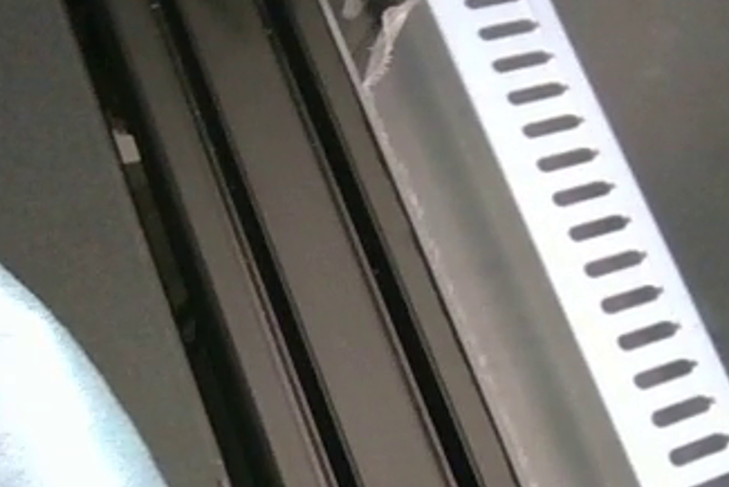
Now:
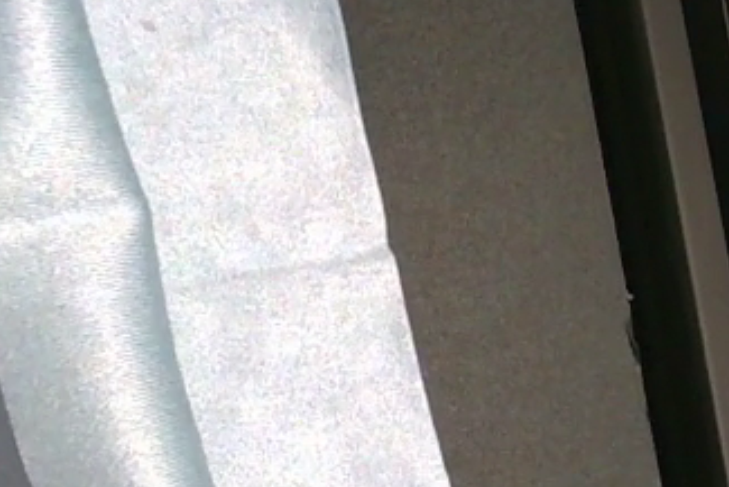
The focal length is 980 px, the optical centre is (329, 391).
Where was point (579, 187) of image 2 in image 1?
[169, 393]
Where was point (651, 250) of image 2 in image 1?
[233, 424]
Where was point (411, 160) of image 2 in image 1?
hidden
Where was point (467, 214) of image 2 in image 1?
hidden
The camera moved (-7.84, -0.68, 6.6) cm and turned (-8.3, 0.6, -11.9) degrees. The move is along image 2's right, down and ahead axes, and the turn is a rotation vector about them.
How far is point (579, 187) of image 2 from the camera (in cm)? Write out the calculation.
In image 1: (169, 393)
Lens distortion: small
With the camera's turn undone = (169, 393) rotated by (8.3, -0.6, 11.9) degrees = (174, 216)
Disparity in x = 174 − 579 = -405 px
Pixels from centre = 174 − 329 = -155 px
Depth = (focal length × move right − pixels from centre × move ahead) / disparity = (980 × (-7.84) − (-155) × 6.6) / (-405) = (-7683.2 − (-1023)) / (-405) = -6660.2 / (-405) = 16.4 cm
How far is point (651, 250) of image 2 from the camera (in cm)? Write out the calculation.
In image 1: (233, 424)
Lens distortion: small
With the camera's turn undone = (233, 424) rotated by (8.3, -0.6, 11.9) degrees = (232, 261)
Disparity in x = 232 − 651 = -419 px
Pixels from centre = 232 − 329 = -97 px
Depth = (focal length × move right − pixels from centre × move ahead) / disparity = (980 × (-7.84) − (-97) × 6.6) / (-419) = (-7683.2 − (-640.2)) / (-419) = -7043 / (-419) = 16.8 cm
